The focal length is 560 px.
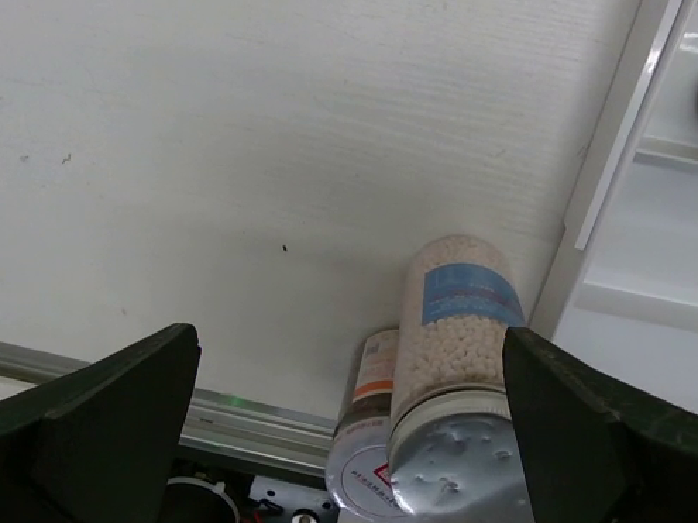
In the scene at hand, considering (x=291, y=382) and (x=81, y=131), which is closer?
(x=81, y=131)

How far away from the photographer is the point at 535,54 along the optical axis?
0.258 meters

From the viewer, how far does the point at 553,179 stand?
28.0 centimetres

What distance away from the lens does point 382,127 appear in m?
0.282

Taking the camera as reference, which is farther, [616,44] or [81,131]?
[81,131]

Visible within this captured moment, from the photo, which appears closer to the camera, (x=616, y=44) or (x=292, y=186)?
(x=616, y=44)

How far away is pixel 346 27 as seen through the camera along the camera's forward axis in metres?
0.266

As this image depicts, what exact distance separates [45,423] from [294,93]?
0.227m

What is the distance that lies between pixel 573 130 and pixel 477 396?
16.0cm

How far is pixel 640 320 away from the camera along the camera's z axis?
0.294 m

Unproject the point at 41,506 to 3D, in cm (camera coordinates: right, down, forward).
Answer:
(-4.5, 3.6, 8.2)

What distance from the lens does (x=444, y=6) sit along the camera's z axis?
25.6 centimetres

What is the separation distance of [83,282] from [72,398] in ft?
0.919

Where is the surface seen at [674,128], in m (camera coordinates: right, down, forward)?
(0.152, -0.062, 0.253)

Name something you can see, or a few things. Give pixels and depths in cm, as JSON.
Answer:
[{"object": "short red-label bottle", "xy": [367, 440], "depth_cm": 24.6}, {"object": "metal rail", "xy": [248, 426], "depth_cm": 38.1}]

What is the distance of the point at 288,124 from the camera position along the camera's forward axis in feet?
0.947

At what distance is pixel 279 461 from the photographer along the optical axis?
15.12 inches

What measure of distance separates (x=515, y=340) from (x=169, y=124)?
0.230m
